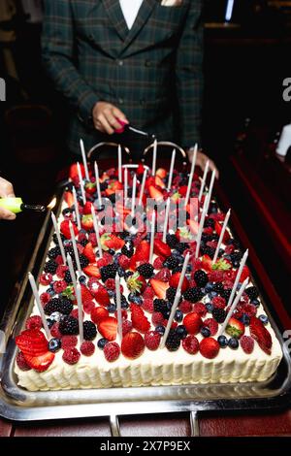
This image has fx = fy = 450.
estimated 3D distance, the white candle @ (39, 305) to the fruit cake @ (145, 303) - 184 millimetres
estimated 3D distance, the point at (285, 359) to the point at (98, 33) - 862 millimetres
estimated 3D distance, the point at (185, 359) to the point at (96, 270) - 233 millimetres
